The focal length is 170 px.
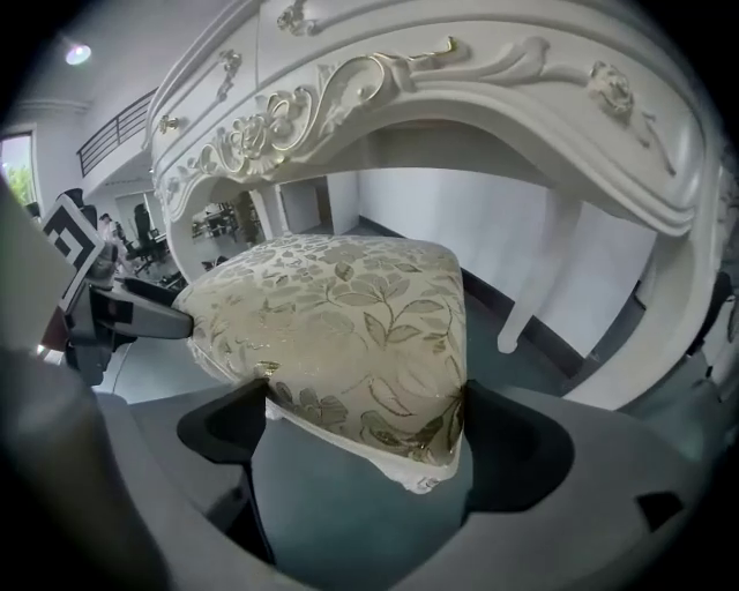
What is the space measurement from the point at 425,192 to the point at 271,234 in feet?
2.992

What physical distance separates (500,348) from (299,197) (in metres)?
2.274

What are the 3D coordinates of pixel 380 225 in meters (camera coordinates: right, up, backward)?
(0.113, 0.697, -1.662)

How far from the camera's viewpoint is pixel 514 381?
1.513 ft

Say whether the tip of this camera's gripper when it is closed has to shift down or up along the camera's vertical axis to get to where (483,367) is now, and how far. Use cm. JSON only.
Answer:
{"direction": "down", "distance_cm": 20.0}

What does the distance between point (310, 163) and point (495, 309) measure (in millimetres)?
895

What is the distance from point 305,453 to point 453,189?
1.210 meters

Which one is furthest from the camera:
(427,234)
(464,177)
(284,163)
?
(427,234)

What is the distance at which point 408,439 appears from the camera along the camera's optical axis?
66 millimetres

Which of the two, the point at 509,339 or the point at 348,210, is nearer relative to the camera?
the point at 509,339

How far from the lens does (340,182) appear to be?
1.580 metres

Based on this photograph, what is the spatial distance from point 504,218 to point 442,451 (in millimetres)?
840

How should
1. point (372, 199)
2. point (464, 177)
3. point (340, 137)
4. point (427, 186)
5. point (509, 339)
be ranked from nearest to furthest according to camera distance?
point (340, 137), point (509, 339), point (464, 177), point (427, 186), point (372, 199)

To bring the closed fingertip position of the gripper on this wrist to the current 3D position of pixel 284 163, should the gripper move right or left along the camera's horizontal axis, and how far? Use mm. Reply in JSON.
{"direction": "left", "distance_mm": 68}

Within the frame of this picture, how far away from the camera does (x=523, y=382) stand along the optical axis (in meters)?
0.450

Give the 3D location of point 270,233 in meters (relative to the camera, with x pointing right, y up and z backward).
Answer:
(-0.395, 0.250, -0.629)

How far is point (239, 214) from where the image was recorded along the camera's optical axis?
117.8 cm

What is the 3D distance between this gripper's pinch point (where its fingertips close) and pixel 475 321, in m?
0.756

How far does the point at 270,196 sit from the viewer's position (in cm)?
55.9

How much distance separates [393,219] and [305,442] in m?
1.531

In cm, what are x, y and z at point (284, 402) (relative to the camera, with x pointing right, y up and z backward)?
(-4.6, -5.8, -8.2)

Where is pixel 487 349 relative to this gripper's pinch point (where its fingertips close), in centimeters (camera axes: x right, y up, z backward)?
(46.2, -15.2, -47.4)

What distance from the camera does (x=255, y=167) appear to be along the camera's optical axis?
133mm

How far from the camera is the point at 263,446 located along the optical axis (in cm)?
34.5

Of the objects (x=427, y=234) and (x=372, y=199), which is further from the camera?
(x=372, y=199)

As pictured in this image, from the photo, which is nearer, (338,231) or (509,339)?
(509,339)

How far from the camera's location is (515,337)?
481 millimetres
